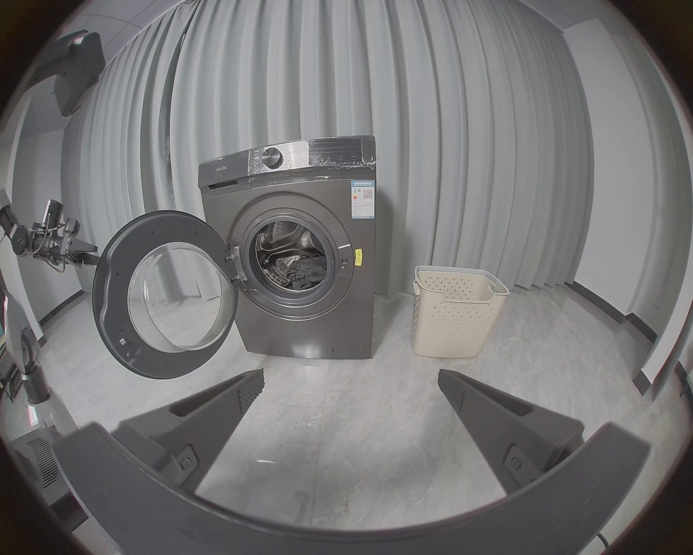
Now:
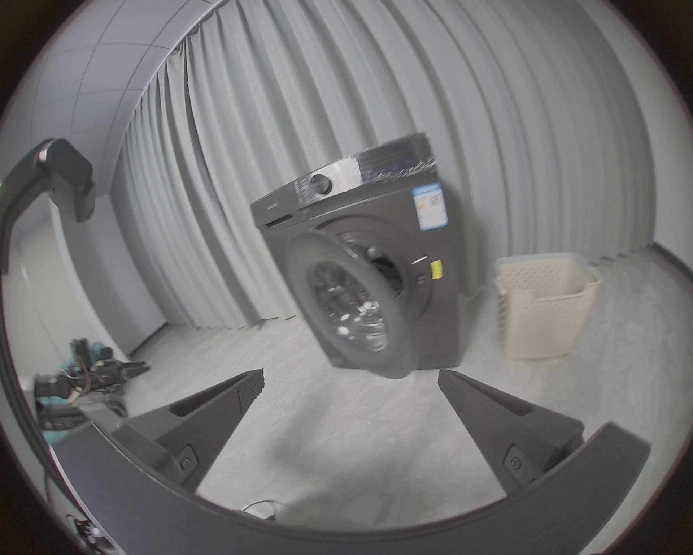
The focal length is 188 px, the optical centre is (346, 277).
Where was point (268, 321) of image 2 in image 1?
[190, 298]
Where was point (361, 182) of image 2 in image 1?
[308, 164]
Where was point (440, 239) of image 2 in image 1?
[366, 230]
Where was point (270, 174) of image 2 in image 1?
[227, 146]
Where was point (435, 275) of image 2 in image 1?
[357, 262]
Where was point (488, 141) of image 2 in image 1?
[433, 168]
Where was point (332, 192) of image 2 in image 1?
[281, 167]
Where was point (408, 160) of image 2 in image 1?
[354, 154]
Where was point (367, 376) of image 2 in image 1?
[282, 362]
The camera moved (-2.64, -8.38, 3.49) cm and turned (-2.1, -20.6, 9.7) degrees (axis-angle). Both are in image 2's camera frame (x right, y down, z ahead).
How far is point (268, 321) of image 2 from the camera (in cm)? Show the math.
Same point in image 1: (190, 298)
Lens distortion: too large to triangulate
Depth: about 162.4 cm
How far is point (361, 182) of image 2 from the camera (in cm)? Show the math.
Same point in image 1: (308, 164)
Lens distortion: too large to triangulate
Depth: about 43.8 cm
